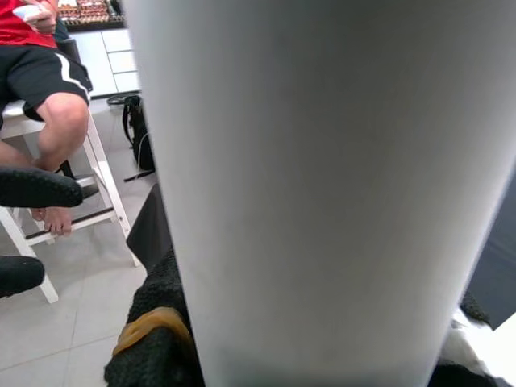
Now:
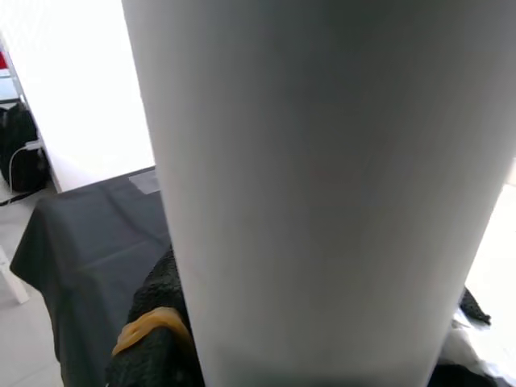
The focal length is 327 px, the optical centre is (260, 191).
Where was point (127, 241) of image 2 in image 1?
hidden
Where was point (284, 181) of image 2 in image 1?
moved
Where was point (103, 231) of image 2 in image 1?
hidden
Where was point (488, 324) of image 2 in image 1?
on the gripper
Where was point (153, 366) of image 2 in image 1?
on the gripper
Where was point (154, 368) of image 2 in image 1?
on the gripper
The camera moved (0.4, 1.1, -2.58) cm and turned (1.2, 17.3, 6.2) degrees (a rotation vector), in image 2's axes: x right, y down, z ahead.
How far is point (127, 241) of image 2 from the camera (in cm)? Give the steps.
Same point in image 1: hidden, so can't triangulate
Depth by eye ~ 28.9 cm
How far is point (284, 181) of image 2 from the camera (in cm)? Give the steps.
Same point in image 1: it moved, so can't triangulate
Depth by eye ~ 4.4 cm
